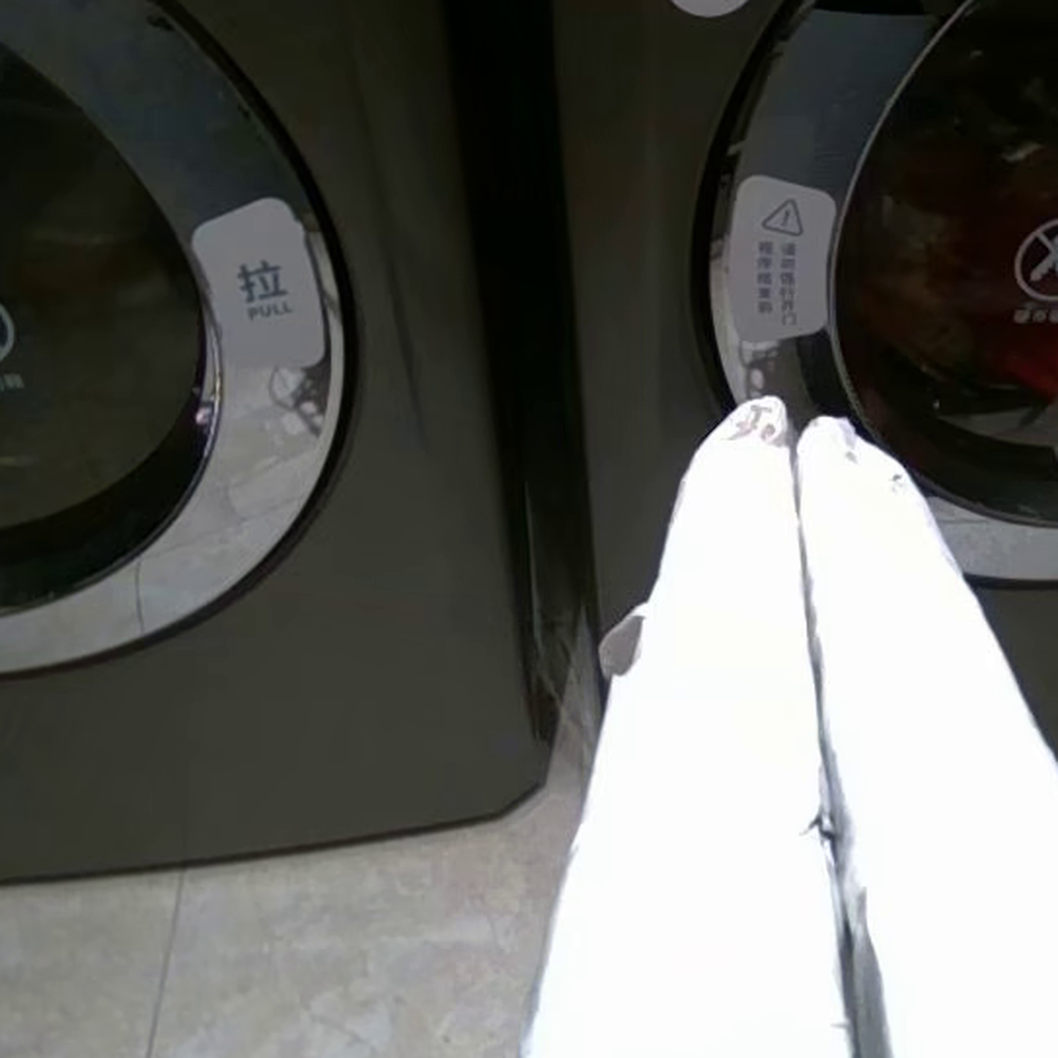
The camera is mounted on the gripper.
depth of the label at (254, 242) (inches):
25.3
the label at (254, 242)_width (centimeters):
5.7
